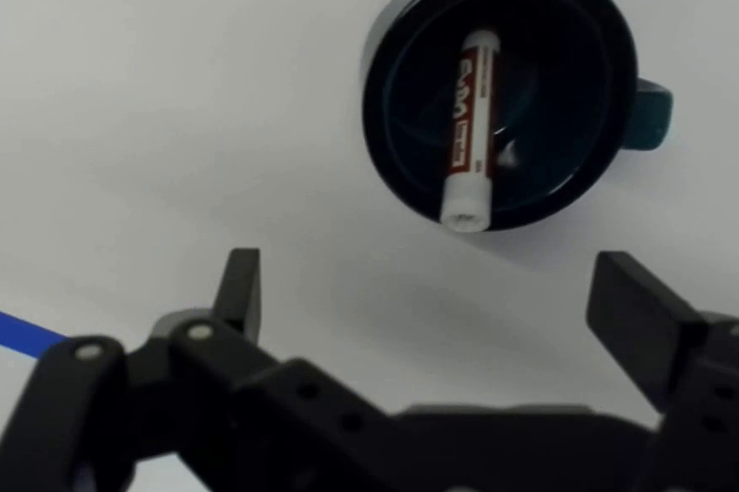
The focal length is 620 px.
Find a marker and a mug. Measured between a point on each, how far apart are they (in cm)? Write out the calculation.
Marker: pixel (466, 193), depth: about 25.6 cm
Mug: pixel (578, 112), depth: about 26.4 cm
Offset across the image: about 6.1 cm
Depth offset = 26.4 - 25.6 = 0.8 cm
Straight-line distance = sqrt(offset across the image^2 + depth offset^2) = sqrt(6.1^2 + 0.8^2) = 6.2 cm
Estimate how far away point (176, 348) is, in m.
0.111
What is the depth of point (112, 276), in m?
0.363
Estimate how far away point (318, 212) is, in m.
0.345
